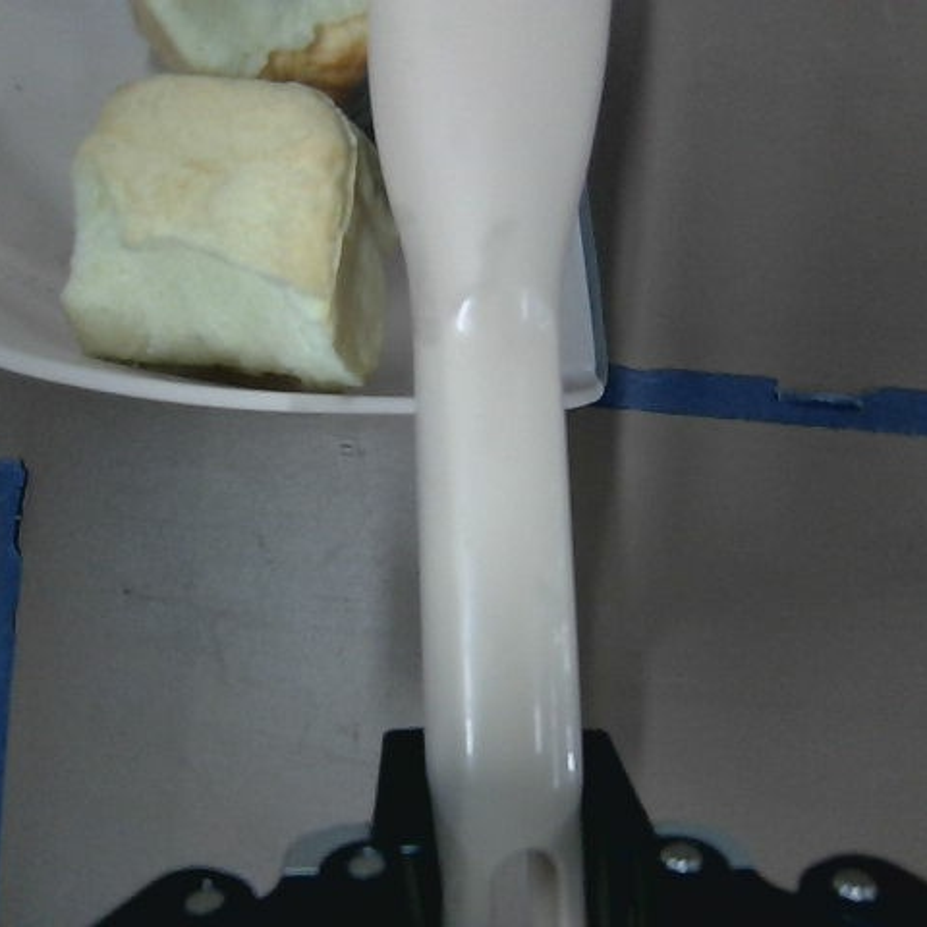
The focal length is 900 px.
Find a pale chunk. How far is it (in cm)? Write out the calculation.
Position in the image: (224, 252)
Opposite edges: (214, 368), (247, 80)
Apparent size = √((247 - 214)² + (368 - 80)²) = 290 px
Actual size ≈ 5.4 cm
Distance = focal length · actual size / apparent size = 900 · 5.4 / 290 = 16.8 cm
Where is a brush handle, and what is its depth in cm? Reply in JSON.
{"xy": [497, 580], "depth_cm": 13.7}
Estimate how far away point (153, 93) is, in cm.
17.3
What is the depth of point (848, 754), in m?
0.202
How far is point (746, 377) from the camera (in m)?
0.202
